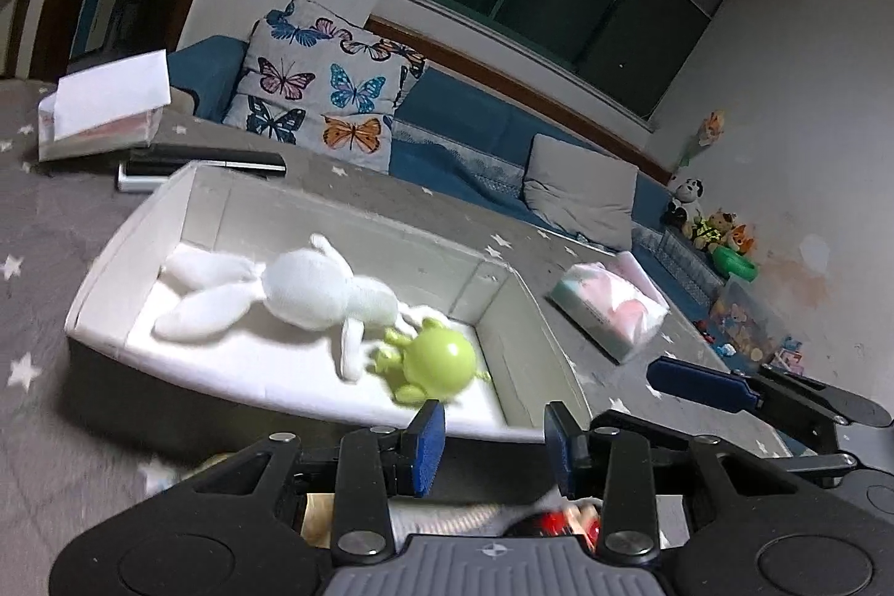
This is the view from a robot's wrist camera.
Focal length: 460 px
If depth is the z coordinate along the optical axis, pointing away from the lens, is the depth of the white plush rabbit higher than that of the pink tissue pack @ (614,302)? No.
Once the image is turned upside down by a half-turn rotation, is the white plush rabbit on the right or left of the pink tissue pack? Right.
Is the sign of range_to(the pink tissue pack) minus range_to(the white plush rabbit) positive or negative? Positive.
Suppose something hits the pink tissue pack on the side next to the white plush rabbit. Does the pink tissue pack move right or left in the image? Right.
